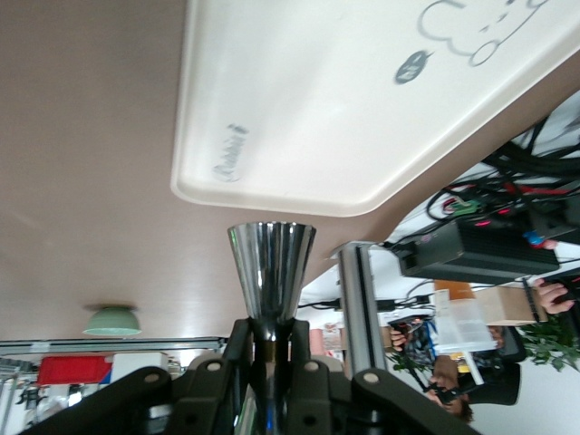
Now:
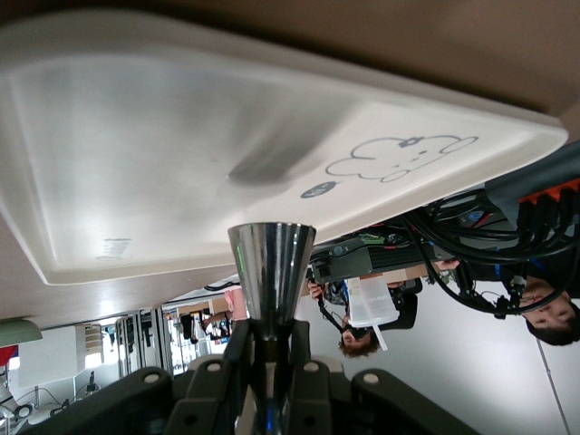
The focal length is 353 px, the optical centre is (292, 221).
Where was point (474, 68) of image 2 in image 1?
out of view
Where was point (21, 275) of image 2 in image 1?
[152, 193]
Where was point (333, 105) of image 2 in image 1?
out of view
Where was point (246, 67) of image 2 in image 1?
out of view
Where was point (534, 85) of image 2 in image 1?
out of view
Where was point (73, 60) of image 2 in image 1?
out of view
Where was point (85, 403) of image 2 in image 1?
on the gripper
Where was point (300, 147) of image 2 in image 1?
out of view
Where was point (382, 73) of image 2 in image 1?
out of view
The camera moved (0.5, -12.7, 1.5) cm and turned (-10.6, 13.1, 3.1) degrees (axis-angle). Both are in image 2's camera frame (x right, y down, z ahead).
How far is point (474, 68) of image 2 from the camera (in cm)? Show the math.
In image 1: out of view, so can't triangulate
Estimated depth ≈ 10.7 cm
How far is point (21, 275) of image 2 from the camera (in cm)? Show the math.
In image 1: (152, 193)
Lens distortion: small
With the camera's turn undone = (152, 193) rotated by (10.6, -13.1, -3.1) degrees = (37, 128)
Parallax in y = 128 − 275 = -147 px
Pixels from centre = 128 − 221 = -93 px
Depth = (focal length × move down − pixels from centre × move ahead) / parallax = (353 × (-12.7) − (-93) × 1.5) / (-147) = (-4483.1 − (-139.5)) / (-147) = -4343.6 / (-147) = 29.5 cm
